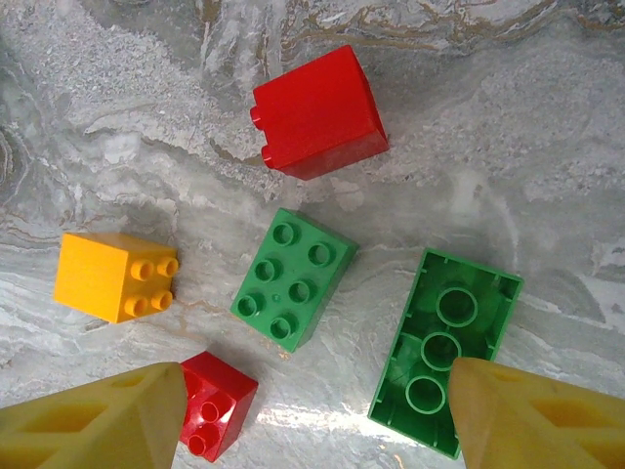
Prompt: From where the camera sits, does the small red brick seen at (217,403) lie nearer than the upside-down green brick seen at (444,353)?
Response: No.

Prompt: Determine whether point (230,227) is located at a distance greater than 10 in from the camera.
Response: No.

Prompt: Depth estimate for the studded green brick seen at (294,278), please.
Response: 5.8 in.

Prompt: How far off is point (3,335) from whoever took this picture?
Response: 8.9 in.

